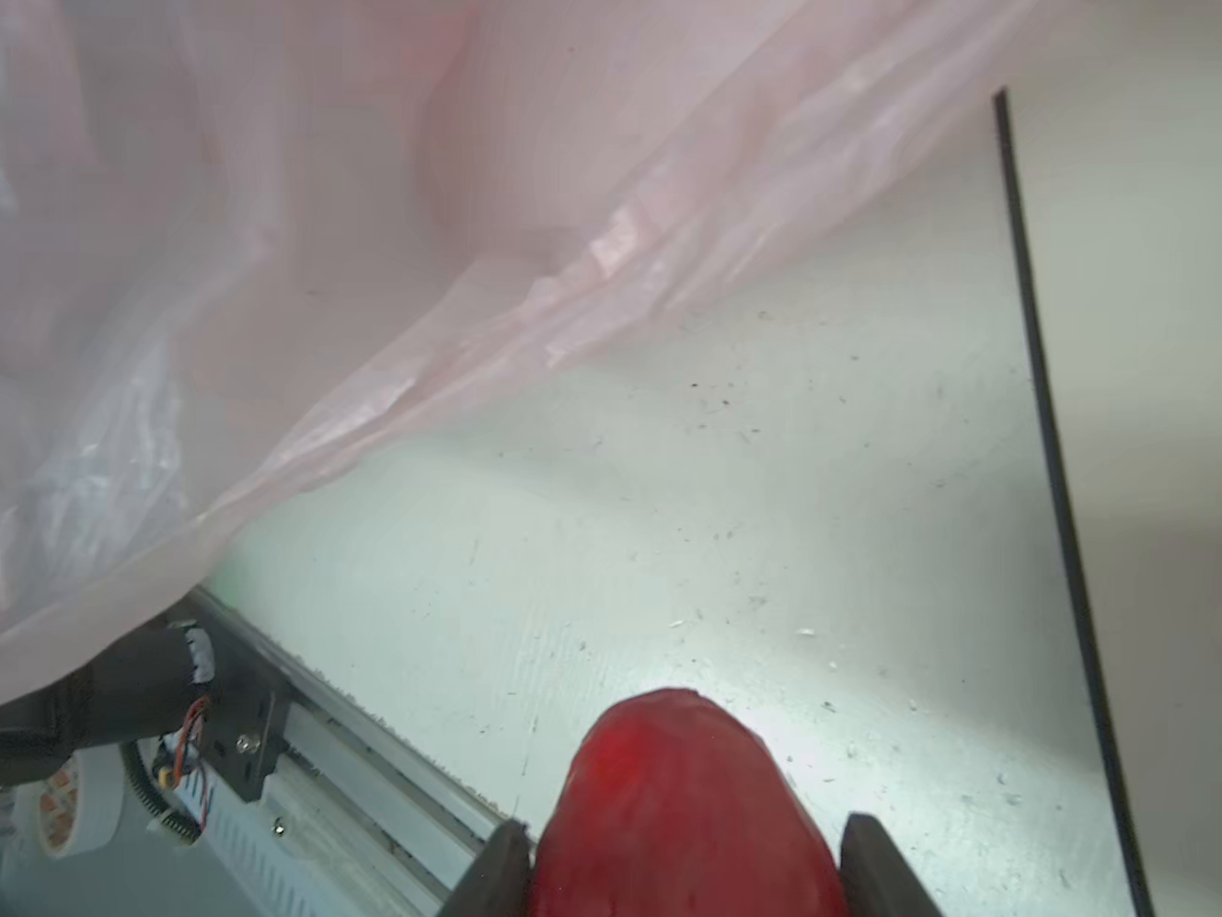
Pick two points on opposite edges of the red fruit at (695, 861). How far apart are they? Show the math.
Real size: about 4.2 cm
Endpoints: (536, 861), (833, 861)
Size in the image = 833 - 536 = 297 px
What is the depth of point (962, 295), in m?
0.182
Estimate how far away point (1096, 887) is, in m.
0.155
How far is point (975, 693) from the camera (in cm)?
17.1
